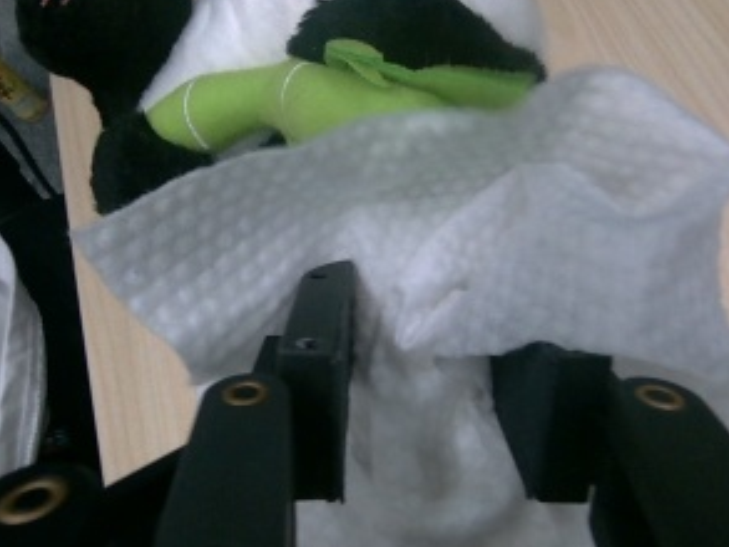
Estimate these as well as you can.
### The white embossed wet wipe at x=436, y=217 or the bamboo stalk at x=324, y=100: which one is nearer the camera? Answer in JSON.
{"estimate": "white embossed wet wipe"}

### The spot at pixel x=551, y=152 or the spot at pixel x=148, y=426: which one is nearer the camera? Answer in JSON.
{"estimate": "spot at pixel x=551, y=152"}

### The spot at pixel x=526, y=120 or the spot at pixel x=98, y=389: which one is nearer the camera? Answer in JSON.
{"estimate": "spot at pixel x=526, y=120"}

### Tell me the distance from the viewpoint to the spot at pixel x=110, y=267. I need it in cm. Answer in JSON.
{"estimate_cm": 9.6}

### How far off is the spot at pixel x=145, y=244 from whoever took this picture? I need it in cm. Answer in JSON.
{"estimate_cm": 9.6}

